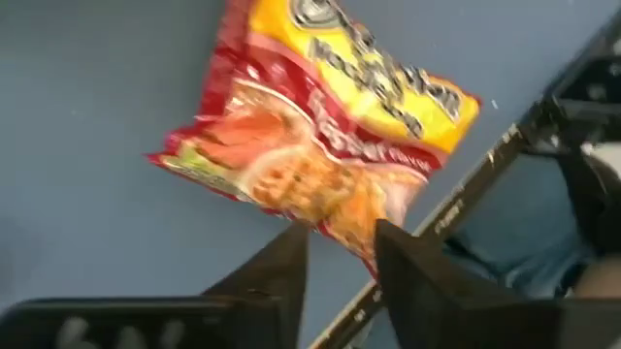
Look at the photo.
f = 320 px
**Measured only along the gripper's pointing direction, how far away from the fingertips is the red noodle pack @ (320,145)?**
The red noodle pack @ (320,145): 2.5 cm.

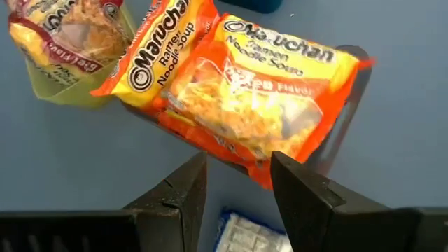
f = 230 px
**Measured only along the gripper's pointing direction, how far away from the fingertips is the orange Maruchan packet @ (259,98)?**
The orange Maruchan packet @ (259,98): 5.3 cm.

